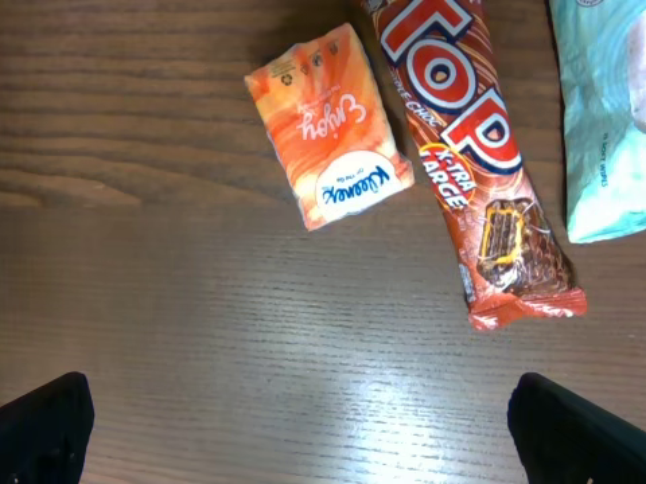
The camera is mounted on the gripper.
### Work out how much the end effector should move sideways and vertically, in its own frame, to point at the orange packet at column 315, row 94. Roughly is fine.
0.01 m right; 0.05 m up

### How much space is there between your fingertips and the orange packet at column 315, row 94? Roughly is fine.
0.13 m

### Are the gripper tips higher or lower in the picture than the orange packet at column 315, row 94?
lower

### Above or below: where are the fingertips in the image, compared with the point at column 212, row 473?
above

